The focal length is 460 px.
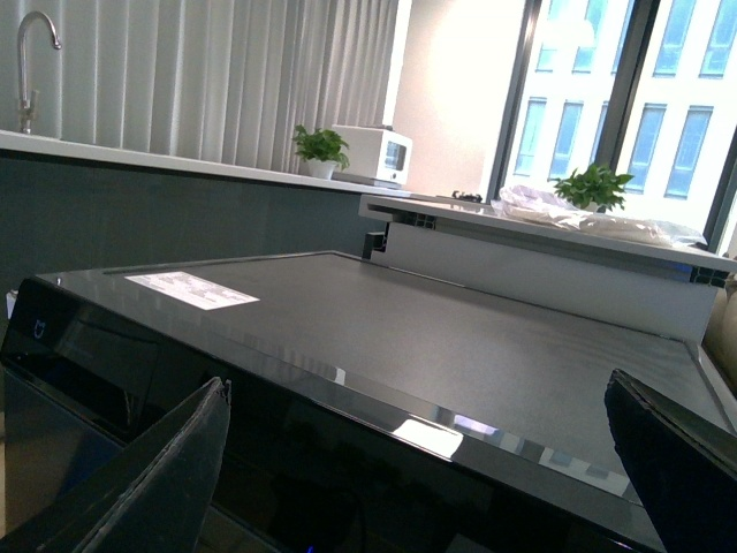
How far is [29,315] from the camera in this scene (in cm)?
41.0

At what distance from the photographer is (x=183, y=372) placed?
0.331 metres

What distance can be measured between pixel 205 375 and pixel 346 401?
10.5cm

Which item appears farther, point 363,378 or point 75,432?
point 75,432

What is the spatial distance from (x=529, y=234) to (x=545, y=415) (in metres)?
0.476

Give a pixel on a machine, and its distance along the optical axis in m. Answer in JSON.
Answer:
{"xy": [460, 335], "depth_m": 0.496}

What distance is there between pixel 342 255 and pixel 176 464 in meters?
0.841

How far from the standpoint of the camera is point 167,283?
0.477 metres

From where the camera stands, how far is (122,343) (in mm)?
359

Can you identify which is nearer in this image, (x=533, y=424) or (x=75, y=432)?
(x=533, y=424)

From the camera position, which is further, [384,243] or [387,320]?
[384,243]

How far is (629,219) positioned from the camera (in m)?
0.717

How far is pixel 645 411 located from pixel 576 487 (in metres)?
0.179

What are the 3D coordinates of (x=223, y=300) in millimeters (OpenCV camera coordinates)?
(-147, 18, 463)

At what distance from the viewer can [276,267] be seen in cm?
67.7

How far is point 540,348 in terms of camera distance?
499mm

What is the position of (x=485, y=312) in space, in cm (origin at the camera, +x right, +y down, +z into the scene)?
(15.8, 4.2, 62.5)

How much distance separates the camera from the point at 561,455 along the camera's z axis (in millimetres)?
270
